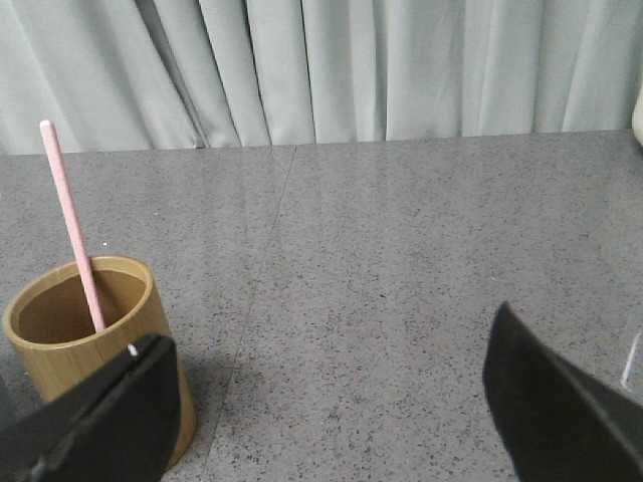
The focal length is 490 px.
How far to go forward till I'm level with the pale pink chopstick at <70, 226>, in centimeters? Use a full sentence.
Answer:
Along the tool axis, the pale pink chopstick at <70, 226> sits beyond the tool tip by 18.8 centimeters.
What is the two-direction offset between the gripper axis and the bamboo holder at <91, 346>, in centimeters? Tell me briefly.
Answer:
It's 12.2 centimeters left and 7.7 centimeters down.
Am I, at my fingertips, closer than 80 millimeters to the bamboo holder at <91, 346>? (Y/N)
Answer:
N
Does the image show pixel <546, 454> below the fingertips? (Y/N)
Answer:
Y.
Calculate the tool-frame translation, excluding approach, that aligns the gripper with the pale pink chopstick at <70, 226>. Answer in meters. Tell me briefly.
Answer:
It's 0.156 meters left and 0.035 meters down.
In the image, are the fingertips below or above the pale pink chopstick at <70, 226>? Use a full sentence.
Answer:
In the image, the fingertips are below the pale pink chopstick at <70, 226>.
